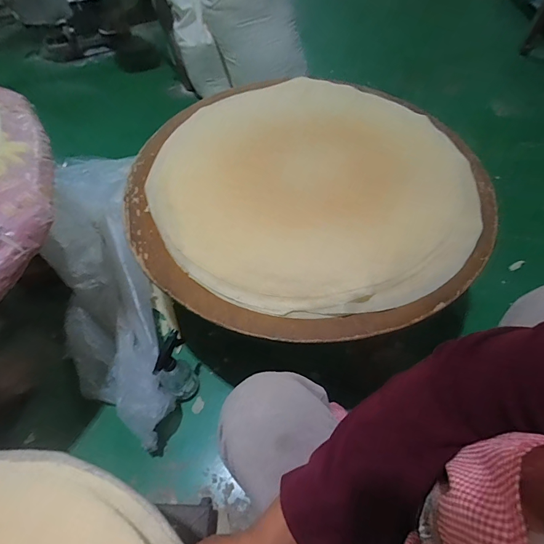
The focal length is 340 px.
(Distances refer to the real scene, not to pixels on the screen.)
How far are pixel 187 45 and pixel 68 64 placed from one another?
33.37 inches

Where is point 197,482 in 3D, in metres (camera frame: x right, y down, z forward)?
(-0.156, 0.441, 0.724)

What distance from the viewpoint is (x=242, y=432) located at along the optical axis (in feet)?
1.213

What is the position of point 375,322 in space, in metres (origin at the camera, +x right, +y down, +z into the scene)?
(0.167, 0.082, 0.554)

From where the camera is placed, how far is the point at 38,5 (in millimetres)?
1471

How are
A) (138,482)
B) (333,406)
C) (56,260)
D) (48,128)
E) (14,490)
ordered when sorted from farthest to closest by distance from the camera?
(48,128) > (56,260) > (138,482) > (333,406) > (14,490)

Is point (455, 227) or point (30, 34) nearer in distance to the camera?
point (455, 227)

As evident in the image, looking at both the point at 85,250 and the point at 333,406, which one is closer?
the point at 333,406

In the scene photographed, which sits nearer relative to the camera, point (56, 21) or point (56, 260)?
point (56, 260)

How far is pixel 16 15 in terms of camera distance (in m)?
1.511

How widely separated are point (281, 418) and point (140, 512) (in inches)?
8.01

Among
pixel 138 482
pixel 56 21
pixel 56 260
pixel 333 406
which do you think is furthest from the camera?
pixel 56 21

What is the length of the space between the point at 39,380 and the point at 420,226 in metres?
0.923

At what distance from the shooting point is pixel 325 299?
0.560 metres

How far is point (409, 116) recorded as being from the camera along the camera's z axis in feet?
2.784

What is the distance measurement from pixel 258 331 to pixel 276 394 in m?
0.170

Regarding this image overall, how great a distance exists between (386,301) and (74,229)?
80.2 centimetres

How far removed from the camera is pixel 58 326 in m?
0.868

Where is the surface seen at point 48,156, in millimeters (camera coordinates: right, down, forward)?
(-388, -200, 599)

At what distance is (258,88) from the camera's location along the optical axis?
89.0 cm

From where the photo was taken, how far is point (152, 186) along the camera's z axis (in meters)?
0.749

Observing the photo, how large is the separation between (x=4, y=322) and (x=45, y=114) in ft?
5.184

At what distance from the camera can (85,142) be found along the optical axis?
79.80 inches
